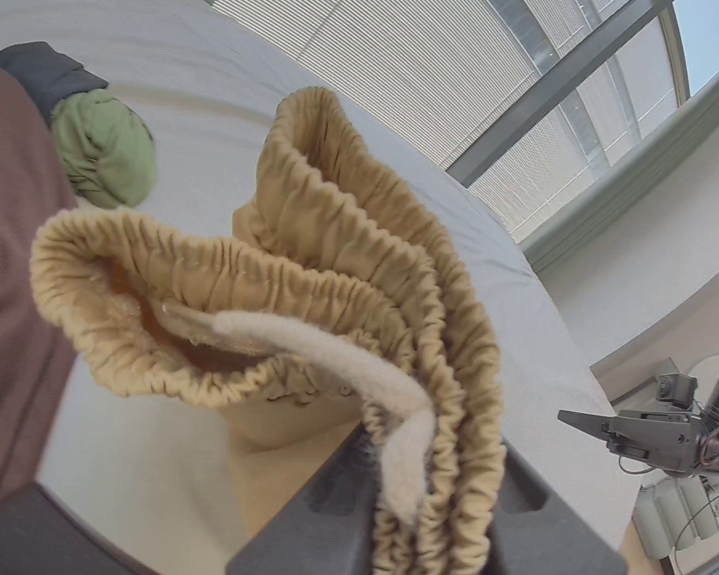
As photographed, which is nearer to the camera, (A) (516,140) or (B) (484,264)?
(B) (484,264)

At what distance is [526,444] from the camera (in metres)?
0.340

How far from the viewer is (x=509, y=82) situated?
1009 millimetres

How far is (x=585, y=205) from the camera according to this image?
1336 mm

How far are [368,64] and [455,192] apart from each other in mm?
656

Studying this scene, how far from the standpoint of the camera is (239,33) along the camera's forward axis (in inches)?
24.64

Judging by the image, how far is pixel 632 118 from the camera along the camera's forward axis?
998 mm

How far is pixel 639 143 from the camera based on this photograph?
1.041 meters

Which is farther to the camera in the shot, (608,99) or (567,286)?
(567,286)

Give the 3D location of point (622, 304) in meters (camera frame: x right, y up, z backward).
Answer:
(1.675, -0.149, -1.334)

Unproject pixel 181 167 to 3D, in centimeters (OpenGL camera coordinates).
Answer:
(-19.6, 12.2, -27.1)

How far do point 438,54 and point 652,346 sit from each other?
8.443 ft

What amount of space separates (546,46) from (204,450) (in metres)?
1.695

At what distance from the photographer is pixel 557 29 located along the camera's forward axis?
0.775 metres

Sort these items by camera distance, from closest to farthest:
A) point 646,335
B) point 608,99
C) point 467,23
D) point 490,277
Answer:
point 490,277 < point 467,23 < point 608,99 < point 646,335

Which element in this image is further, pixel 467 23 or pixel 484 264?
pixel 467 23

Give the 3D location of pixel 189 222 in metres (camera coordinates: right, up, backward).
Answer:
(-0.161, 0.057, -0.249)

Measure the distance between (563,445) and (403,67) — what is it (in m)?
1.365

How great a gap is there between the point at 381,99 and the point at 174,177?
3.674ft

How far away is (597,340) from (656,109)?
5.289ft

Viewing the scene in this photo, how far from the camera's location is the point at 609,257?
1.439 meters

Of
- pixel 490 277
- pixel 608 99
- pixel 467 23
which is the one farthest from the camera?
pixel 608 99

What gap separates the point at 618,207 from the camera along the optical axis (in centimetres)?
134.0
